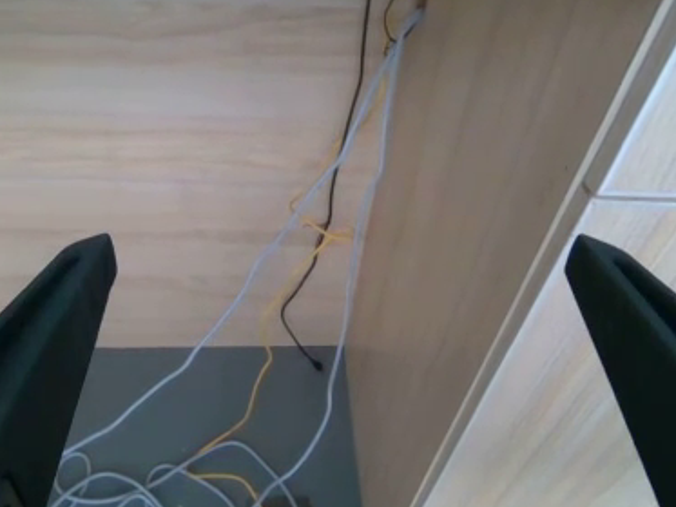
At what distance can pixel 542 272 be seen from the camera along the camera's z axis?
0.429 m

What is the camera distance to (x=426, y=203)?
71.6cm

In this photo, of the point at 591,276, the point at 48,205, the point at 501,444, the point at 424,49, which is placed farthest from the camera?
the point at 48,205

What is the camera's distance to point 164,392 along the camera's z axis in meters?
1.142

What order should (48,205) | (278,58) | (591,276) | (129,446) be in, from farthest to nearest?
(129,446), (48,205), (278,58), (591,276)

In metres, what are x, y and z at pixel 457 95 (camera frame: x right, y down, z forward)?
(0.117, -0.155, 0.621)

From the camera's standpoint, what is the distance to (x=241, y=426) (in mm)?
1113

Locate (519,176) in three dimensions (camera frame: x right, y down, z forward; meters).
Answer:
(0.135, -0.056, 0.473)

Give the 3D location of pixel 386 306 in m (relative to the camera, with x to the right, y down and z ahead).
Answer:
(0.070, 0.080, 0.889)

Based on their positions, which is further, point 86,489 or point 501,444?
point 86,489

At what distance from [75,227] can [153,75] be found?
1.044 feet

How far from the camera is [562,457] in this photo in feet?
2.066

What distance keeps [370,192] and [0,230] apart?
0.609m

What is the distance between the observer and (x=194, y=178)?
3.105 ft

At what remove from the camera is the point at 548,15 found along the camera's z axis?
1.456 feet

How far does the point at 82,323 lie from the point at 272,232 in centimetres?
92.7

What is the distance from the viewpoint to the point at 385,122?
35.08 inches

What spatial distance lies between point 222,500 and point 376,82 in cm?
72.2

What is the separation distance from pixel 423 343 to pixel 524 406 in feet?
0.565

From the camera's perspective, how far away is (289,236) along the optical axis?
3.419 ft

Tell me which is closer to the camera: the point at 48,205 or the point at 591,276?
the point at 591,276

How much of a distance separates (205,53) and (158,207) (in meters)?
0.276

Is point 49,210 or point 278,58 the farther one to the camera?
point 49,210
